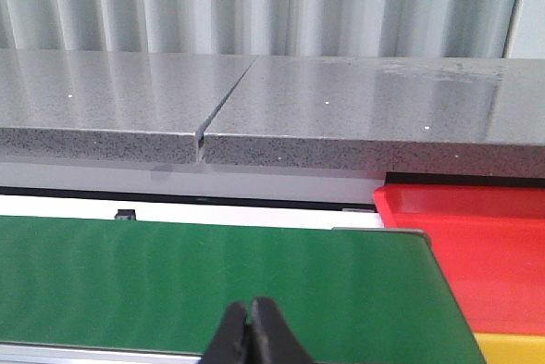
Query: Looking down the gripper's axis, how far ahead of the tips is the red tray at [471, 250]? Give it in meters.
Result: Still 0.343 meters.
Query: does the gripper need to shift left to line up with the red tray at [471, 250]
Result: No
